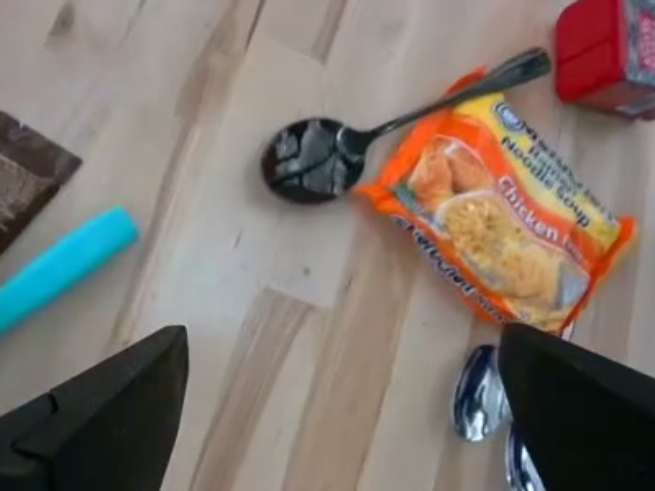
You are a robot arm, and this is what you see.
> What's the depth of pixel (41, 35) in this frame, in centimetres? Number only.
23.8
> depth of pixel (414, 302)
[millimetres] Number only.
299
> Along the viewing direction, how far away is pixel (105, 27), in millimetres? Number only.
250
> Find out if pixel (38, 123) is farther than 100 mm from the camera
Yes
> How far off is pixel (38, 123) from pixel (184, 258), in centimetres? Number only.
8.9
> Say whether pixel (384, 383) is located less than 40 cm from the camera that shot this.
Yes
